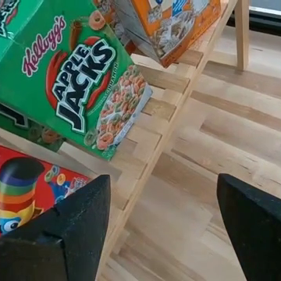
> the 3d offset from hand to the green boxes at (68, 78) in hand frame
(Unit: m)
Left by 0.055 m, up by 0.038 m and forward by 0.058 m
